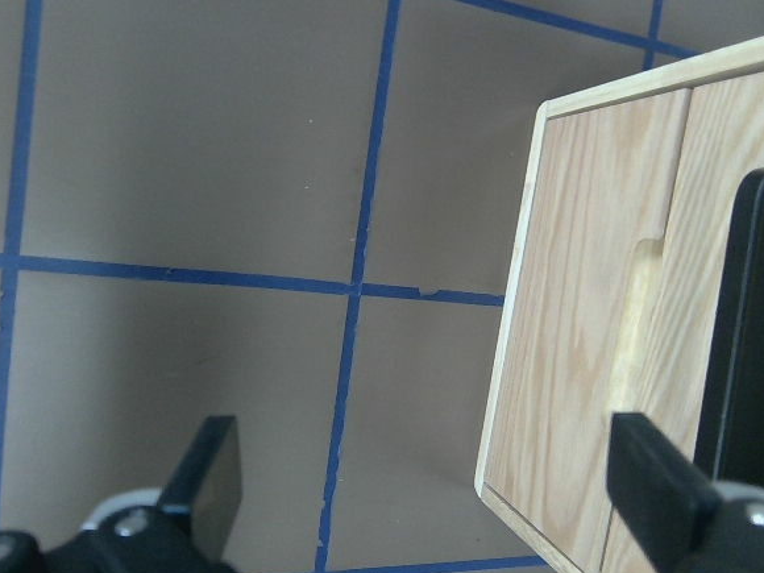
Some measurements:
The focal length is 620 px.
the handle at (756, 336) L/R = right
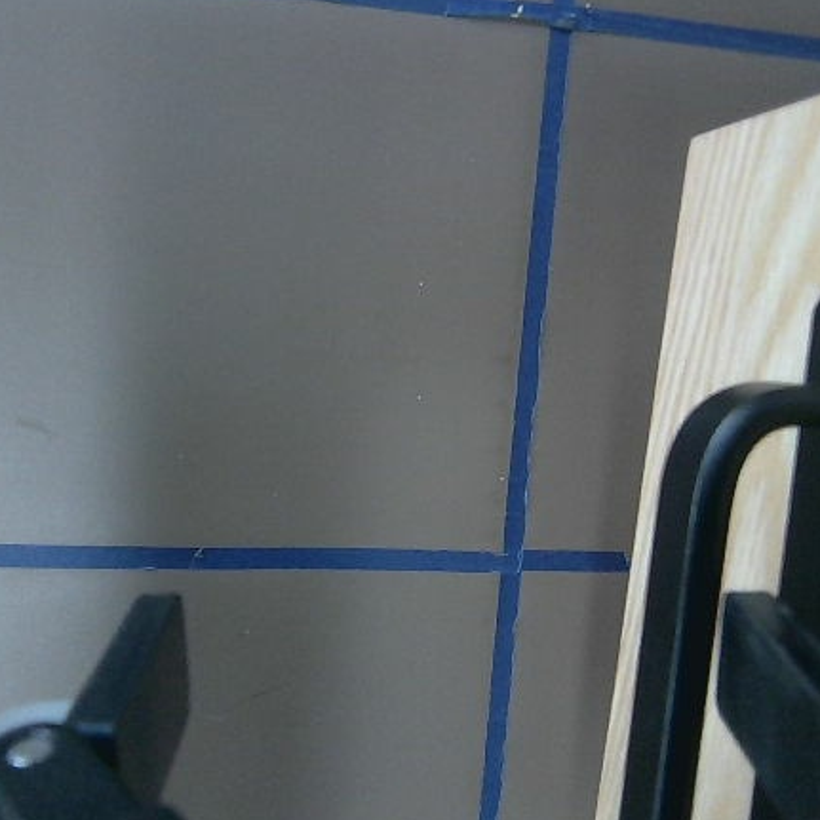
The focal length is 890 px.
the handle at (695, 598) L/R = right
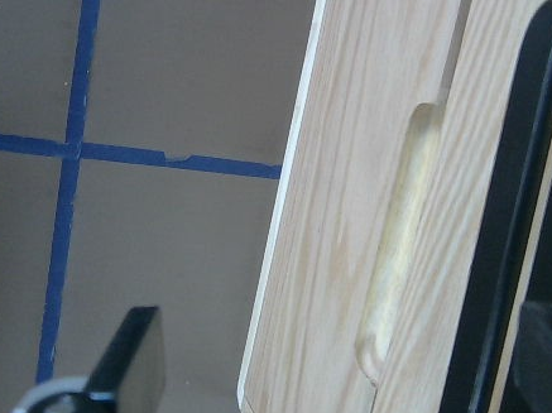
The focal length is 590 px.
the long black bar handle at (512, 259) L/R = right
